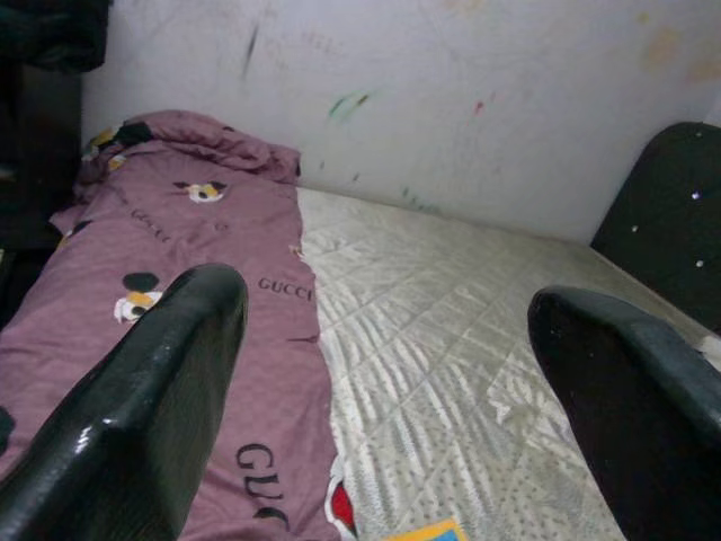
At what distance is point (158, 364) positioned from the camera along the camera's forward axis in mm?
63

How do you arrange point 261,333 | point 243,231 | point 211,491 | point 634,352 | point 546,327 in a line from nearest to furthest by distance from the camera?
point 634,352 → point 546,327 → point 211,491 → point 261,333 → point 243,231

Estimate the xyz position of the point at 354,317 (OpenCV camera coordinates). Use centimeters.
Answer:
(-1.9, 9.3, 88.9)

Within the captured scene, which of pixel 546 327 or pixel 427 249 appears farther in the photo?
pixel 427 249

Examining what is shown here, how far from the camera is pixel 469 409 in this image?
0.747m

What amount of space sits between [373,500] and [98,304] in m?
0.490

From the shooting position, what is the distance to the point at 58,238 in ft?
3.293

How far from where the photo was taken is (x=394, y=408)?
2.287 feet

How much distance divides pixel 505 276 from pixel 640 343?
1305mm

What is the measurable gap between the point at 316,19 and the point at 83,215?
813 millimetres

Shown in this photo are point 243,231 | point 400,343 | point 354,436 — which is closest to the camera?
point 354,436

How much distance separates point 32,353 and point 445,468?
556mm

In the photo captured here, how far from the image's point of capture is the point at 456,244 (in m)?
1.443

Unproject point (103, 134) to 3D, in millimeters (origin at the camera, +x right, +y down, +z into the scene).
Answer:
(-706, -364, 1227)

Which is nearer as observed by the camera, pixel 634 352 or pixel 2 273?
pixel 634 352

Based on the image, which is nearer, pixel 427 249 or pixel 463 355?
pixel 463 355

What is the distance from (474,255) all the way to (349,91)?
24.77 inches

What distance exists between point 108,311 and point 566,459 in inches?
29.03

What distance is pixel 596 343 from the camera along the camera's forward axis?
79 mm

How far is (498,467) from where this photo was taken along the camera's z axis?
2.145ft

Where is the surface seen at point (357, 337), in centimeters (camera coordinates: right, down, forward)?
(-1.2, 12.4, 83.2)

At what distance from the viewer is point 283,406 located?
0.609 meters

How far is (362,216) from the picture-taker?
4.586ft
